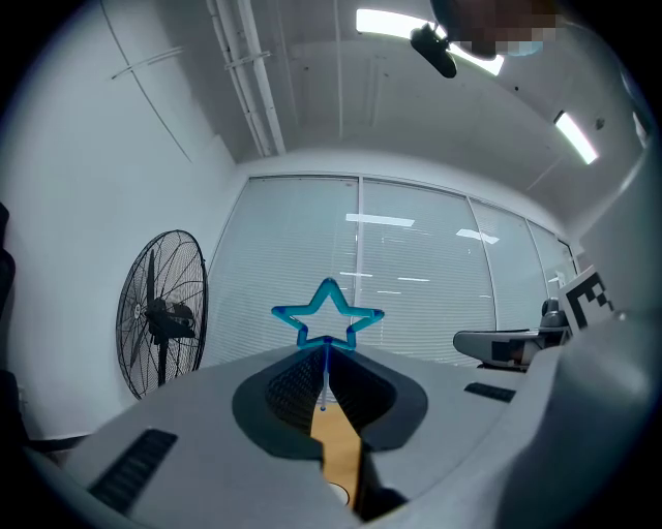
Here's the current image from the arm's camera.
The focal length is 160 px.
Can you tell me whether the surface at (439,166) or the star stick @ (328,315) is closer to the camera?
The star stick @ (328,315) is closer.
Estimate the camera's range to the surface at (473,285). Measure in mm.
926 mm from the camera.
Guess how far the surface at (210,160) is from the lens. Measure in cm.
Roughly 110.9 cm from the viewpoint.
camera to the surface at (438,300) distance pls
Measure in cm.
Around 91.1 cm.
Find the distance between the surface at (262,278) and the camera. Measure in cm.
101.6 cm.
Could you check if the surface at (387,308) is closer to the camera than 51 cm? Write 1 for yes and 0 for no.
0
